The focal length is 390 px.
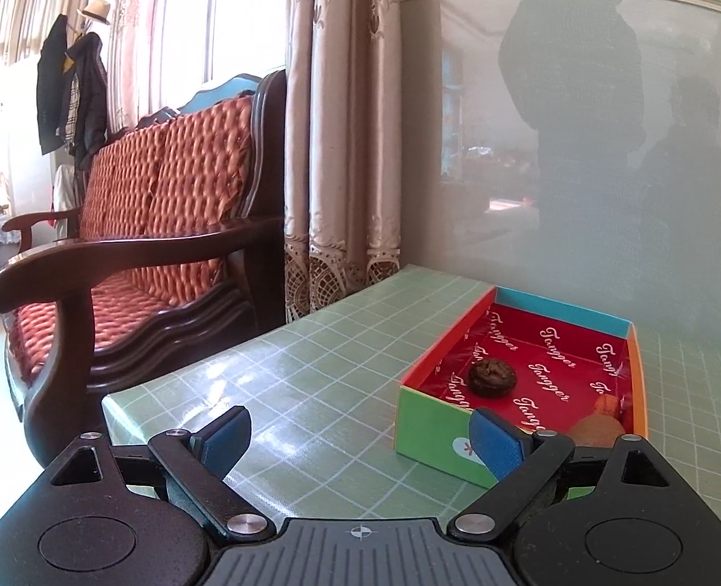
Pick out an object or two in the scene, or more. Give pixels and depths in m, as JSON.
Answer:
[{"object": "box", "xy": [435, 435], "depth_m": 0.233}]

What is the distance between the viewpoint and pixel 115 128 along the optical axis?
4.971 feet

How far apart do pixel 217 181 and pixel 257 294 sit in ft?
0.902

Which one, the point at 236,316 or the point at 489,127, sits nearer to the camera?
the point at 489,127

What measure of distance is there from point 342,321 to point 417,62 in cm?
51.4

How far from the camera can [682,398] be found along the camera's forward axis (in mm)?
301

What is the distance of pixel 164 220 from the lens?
0.954m

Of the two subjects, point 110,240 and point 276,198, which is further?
point 276,198

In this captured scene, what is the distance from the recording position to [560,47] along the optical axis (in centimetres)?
46.8

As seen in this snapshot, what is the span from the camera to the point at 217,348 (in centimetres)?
72.7

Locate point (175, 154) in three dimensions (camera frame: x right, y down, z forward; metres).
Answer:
(-0.514, -0.396, 0.952)

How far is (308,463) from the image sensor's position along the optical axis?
248mm

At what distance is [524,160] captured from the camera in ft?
1.860

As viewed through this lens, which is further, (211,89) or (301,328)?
(211,89)

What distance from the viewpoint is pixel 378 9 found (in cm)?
55.0

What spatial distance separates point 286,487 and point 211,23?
5.051 ft

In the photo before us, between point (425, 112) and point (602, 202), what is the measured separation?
34.8 cm

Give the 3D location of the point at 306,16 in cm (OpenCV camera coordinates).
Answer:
(-9.6, -49.4, 55.9)
